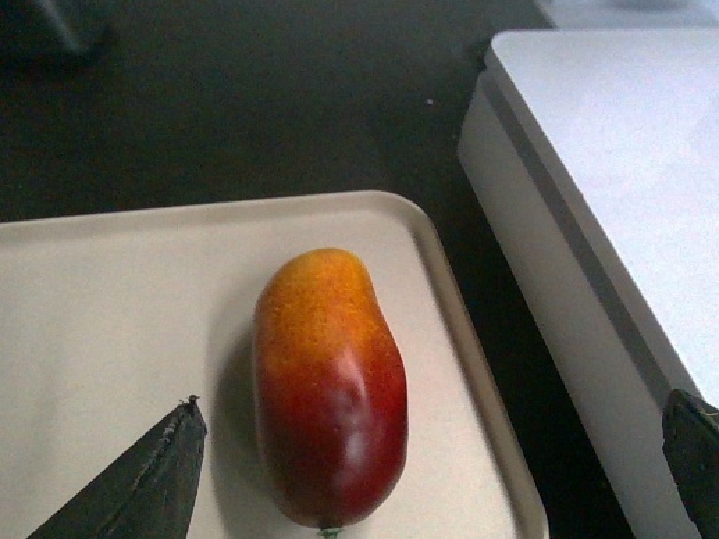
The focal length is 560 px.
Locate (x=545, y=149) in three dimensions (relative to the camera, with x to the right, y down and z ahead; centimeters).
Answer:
(8.1, -5.2, 24.2)

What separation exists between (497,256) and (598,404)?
11.8cm

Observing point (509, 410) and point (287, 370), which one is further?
point (509, 410)

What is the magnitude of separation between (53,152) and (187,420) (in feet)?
1.016

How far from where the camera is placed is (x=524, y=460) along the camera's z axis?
0.241 meters

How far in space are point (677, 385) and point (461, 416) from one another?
99mm

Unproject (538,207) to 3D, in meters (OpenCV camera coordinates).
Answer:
(0.079, -0.027, 0.246)

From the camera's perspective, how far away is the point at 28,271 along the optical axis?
0.285m

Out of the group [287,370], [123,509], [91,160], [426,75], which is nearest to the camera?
[123,509]

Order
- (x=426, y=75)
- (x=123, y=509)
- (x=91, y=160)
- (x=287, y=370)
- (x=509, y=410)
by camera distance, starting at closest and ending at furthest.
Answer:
(x=123, y=509) → (x=287, y=370) → (x=509, y=410) → (x=91, y=160) → (x=426, y=75)

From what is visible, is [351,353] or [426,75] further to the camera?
[426,75]

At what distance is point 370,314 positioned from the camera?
221 mm

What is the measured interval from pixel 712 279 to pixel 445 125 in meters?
0.223

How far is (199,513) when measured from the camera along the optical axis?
8.59 inches

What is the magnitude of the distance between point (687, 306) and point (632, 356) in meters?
0.026

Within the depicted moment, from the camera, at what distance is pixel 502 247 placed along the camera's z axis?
11.20 inches

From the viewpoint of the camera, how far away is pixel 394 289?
29.0cm

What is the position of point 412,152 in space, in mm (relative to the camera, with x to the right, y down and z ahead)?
(34, -75, 365)

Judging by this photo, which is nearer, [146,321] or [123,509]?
[123,509]

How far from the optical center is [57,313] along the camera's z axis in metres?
0.271

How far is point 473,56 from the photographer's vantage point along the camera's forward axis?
439mm

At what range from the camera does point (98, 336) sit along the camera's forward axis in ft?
0.867

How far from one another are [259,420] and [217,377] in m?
0.062
